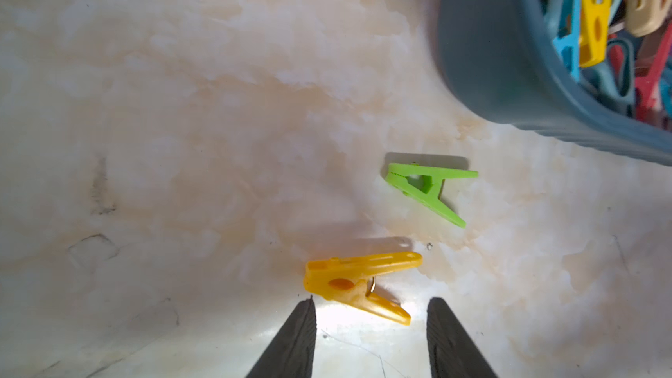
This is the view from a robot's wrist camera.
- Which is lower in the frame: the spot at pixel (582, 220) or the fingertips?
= the fingertips
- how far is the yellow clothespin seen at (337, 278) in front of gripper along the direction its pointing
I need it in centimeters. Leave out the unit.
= 1.8
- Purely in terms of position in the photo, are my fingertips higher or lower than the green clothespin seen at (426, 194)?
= lower
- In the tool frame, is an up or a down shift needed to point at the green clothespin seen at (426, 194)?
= up
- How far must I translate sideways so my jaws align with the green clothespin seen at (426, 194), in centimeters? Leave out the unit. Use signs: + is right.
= 2.9
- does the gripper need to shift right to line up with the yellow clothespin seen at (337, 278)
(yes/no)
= no
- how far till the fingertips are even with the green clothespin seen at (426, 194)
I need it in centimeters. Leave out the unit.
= 4.5
